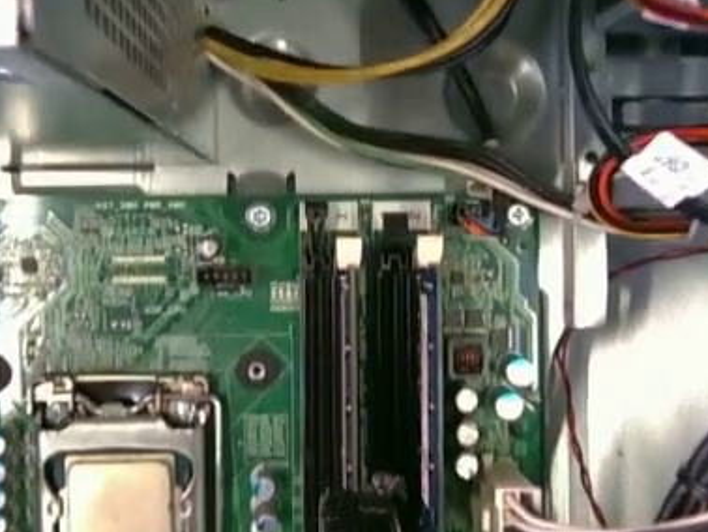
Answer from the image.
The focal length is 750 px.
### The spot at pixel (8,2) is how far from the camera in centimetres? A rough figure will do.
About 6 cm from the camera.

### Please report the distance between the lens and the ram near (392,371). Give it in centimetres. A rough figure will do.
20 cm.

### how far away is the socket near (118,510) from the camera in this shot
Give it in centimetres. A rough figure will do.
About 20 cm from the camera.

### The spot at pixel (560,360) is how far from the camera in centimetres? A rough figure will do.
The depth is 22 cm.

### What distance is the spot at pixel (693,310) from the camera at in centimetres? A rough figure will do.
Depth: 23 cm.

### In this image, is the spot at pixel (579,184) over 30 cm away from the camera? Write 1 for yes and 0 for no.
0

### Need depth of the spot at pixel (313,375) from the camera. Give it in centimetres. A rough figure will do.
I'd say 21 cm.

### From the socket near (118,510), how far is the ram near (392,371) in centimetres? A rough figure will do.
~8 cm

